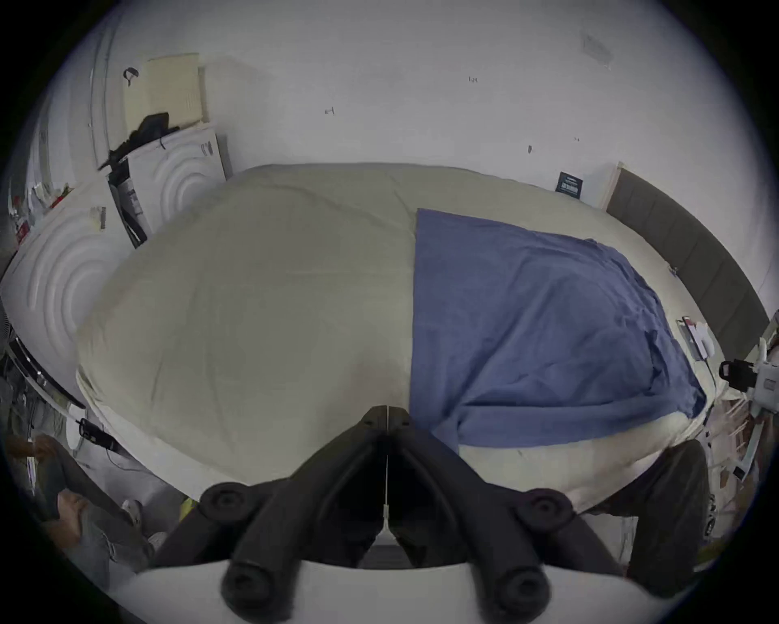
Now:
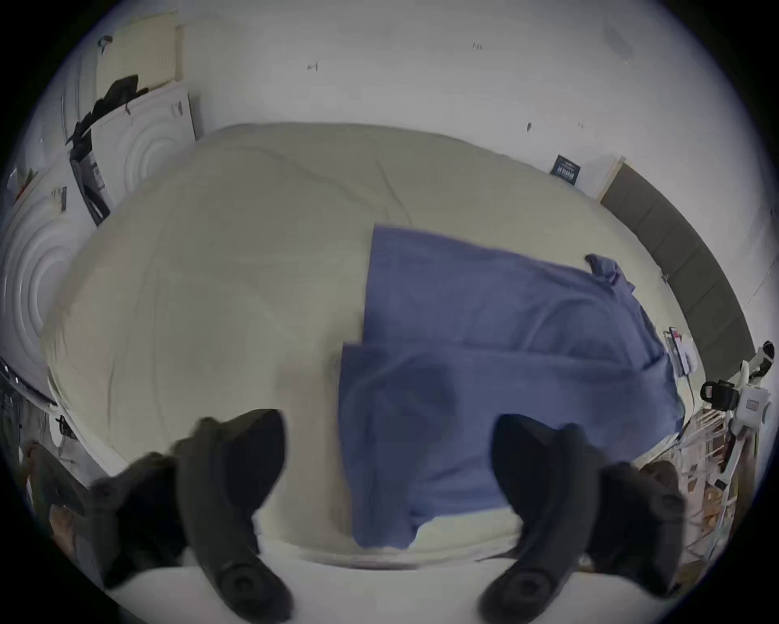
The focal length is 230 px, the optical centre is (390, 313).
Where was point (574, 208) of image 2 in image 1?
[578, 219]
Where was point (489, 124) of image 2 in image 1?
[493, 152]
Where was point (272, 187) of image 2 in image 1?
[311, 217]
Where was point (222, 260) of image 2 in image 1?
[275, 274]
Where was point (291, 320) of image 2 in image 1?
[341, 316]
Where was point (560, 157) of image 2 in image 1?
[562, 174]
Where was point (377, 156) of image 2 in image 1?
[397, 190]
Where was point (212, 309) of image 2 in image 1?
[270, 310]
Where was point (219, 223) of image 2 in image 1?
[267, 246]
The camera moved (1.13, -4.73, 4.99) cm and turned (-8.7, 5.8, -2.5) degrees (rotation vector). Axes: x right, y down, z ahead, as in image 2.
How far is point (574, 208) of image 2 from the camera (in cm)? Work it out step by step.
Same point in image 1: (578, 219)
Lens distortion: too large to triangulate
Depth by eye ≈ 56.8 cm
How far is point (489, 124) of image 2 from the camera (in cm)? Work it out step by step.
Same point in image 1: (493, 152)
Lens distortion: too large to triangulate
Depth by eye ≈ 72.8 cm
